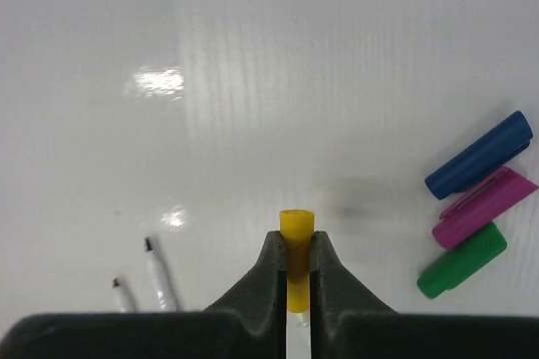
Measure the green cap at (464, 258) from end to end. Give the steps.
Real span: about 4.0 cm
Endpoints: (422, 291), (500, 232)
Span in the image = sqrt((500 - 422)^2 + (291 - 232)^2) = 98 px
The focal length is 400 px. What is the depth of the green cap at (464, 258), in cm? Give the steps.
Depth = focal length * real span / span in the image = 400 * 4.0 / 98 = 16.3 cm
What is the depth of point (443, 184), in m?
0.153
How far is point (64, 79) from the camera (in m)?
0.182
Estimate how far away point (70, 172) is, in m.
0.199
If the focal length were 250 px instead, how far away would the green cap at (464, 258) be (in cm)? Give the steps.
Depth = focal length * real span / span in the image = 250 * 4.0 / 98 = 10.2 cm
